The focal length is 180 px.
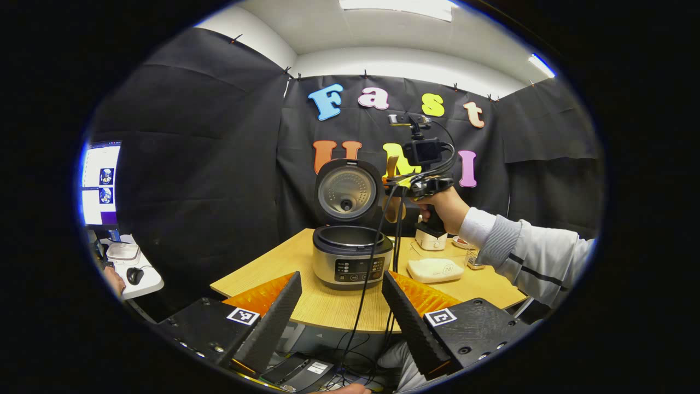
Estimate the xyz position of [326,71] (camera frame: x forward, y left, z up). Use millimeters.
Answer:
(1044, 176, 1157)

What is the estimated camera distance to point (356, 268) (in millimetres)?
387

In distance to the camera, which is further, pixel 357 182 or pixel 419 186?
pixel 357 182

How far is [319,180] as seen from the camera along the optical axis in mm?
538

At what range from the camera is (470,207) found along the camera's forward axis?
94.0cm

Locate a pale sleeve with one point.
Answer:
[525,255]

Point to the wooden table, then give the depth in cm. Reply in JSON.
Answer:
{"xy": [285, 262], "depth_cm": 54.2}

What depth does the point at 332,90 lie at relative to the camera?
1.036 m

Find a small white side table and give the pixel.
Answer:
(143, 285)

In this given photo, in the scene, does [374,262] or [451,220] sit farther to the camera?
[374,262]

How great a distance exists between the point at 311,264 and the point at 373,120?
3.277 ft

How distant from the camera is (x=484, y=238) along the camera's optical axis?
24.0 centimetres

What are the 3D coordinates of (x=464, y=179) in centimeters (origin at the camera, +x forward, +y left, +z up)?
(95.2, -75.6, 13.9)

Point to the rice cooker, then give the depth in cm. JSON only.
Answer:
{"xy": [352, 257], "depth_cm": 38.0}

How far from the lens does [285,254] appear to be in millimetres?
614

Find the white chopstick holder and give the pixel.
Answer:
(430,239)

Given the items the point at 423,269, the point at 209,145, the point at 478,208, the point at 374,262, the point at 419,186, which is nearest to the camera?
the point at 419,186

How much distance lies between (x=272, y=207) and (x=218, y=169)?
45.7 centimetres

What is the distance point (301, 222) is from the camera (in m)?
1.104

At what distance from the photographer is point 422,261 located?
525 mm

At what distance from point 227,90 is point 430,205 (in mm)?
1077

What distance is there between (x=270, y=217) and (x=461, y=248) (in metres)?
1.119

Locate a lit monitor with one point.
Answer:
(100,183)
